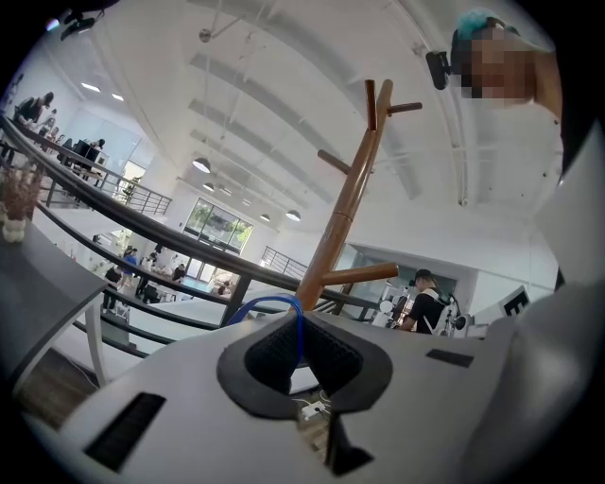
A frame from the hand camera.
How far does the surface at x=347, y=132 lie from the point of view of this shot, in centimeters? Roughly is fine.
241 centimeters
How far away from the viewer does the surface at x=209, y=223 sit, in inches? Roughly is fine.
224 inches
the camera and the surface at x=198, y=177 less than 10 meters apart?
Yes
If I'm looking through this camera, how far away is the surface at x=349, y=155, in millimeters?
2965 millimeters
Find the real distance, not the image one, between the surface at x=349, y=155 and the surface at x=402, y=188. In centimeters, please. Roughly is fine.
151 centimeters
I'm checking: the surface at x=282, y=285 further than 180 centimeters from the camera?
No
